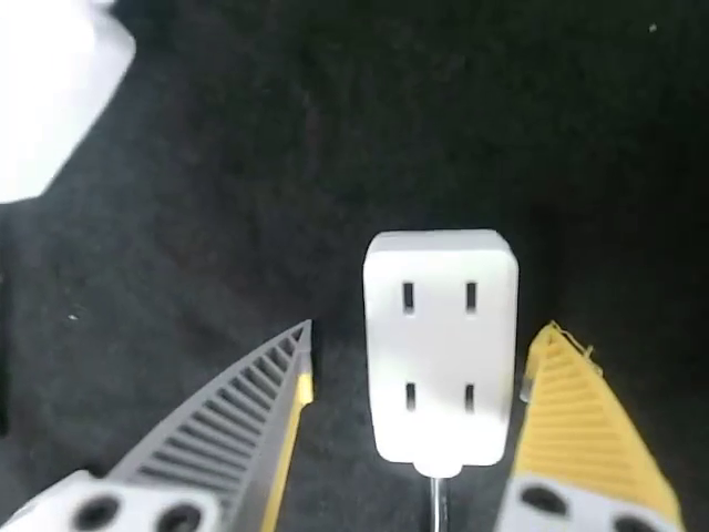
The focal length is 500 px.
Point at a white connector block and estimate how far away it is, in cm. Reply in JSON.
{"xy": [439, 287], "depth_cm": 10.6}
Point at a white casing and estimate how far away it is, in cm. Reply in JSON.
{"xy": [68, 54], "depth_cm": 10.9}
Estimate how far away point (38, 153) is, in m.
0.120
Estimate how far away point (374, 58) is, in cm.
10.8
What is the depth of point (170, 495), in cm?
7.3
